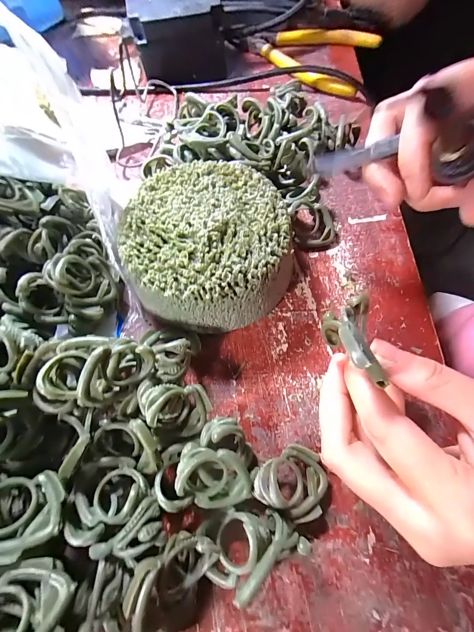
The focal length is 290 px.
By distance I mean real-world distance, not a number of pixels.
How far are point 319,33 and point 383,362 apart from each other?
36.0 cm

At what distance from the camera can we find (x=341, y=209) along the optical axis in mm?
225

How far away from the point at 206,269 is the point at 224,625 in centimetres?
17.2

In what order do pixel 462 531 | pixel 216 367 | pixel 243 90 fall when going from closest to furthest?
pixel 462 531, pixel 216 367, pixel 243 90

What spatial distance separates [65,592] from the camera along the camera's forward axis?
4.39 inches

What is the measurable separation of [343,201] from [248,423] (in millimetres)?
183

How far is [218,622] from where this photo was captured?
126mm

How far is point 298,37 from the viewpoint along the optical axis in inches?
12.26

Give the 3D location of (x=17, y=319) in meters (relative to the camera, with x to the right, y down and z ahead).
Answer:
(-0.130, 0.003, 0.177)

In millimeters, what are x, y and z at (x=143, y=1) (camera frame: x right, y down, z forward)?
(-78, -267, 268)

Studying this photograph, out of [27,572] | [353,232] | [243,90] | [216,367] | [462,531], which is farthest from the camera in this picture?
[243,90]

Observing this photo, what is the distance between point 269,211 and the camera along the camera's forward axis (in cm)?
17.4

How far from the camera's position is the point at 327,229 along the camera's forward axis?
0.208 meters

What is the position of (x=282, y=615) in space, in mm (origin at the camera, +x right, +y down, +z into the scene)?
(22, 141, 125)

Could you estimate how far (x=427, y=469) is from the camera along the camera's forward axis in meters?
0.094

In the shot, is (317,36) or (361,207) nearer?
(361,207)

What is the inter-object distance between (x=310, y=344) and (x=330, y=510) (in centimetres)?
9.1

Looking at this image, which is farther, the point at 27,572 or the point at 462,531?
the point at 27,572

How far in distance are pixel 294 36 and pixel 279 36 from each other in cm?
1.7

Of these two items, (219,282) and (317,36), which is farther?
(317,36)

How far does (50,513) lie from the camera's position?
5.07 inches

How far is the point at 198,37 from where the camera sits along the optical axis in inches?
10.52

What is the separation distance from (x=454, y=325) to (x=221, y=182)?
0.295 meters
